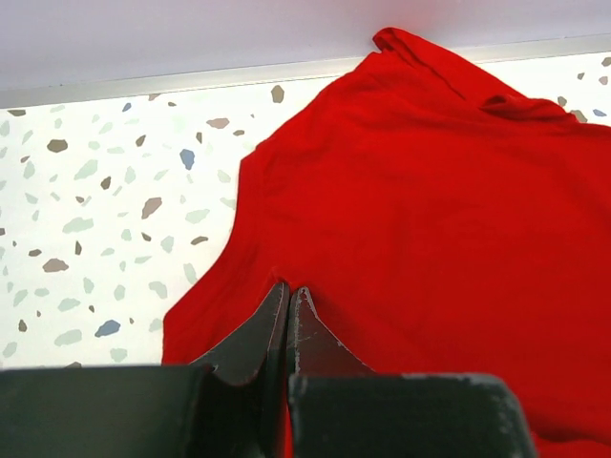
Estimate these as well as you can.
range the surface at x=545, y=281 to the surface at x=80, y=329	14 inches
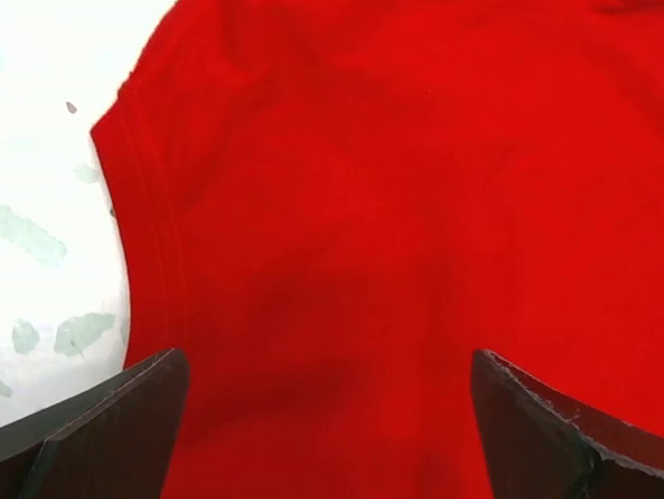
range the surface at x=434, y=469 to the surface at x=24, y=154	8 inches
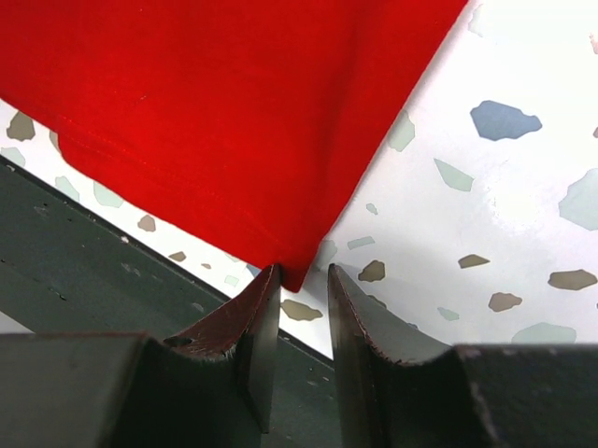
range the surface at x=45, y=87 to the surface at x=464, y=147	6 inches
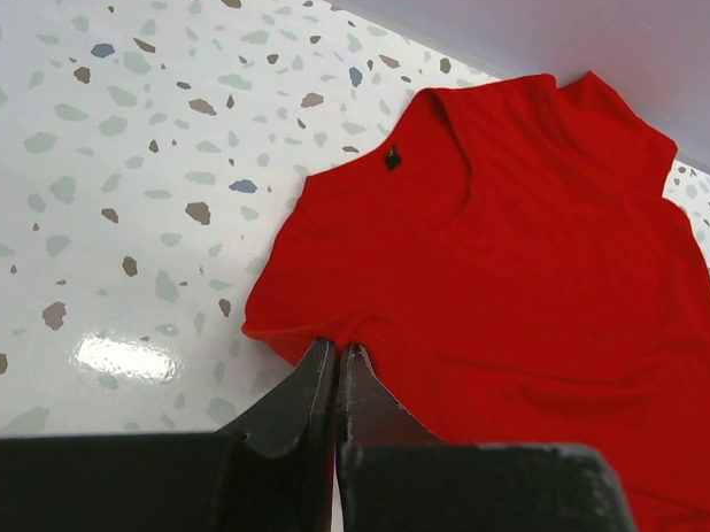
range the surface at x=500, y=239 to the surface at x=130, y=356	12 inches
